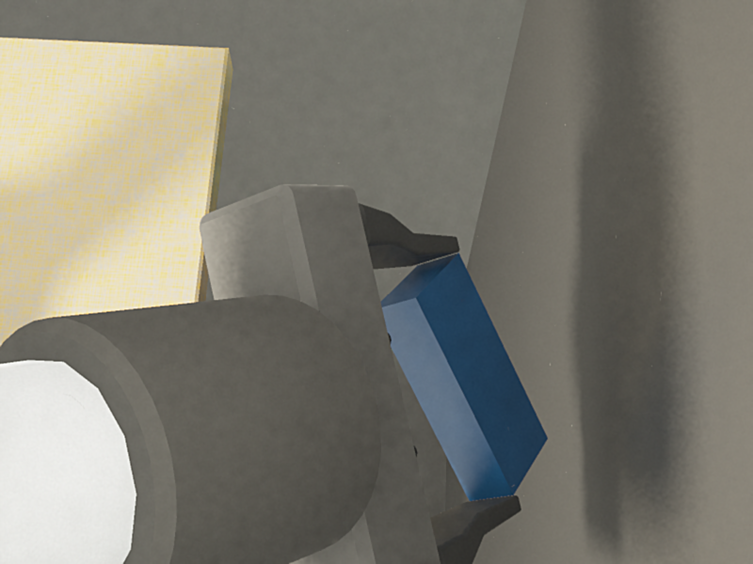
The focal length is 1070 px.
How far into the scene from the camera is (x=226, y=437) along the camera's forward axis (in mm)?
229

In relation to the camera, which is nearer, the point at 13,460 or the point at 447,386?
the point at 13,460

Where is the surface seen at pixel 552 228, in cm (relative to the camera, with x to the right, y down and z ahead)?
(8.8, -2.7, 53.3)

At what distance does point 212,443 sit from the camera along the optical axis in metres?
0.226

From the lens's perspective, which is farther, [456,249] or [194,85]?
[194,85]

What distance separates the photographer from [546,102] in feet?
1.896

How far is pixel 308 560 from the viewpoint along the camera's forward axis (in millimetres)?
294

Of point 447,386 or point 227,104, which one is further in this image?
point 227,104

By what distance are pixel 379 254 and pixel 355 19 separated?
1222mm

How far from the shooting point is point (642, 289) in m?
0.341

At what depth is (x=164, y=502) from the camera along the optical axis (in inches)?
8.49

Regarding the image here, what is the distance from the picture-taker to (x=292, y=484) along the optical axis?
24.5cm

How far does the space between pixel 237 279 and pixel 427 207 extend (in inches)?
43.58

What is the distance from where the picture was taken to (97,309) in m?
0.663

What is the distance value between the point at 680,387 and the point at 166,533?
148 millimetres

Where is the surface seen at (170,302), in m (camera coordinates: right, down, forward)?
(-0.128, 0.013, 0.665)
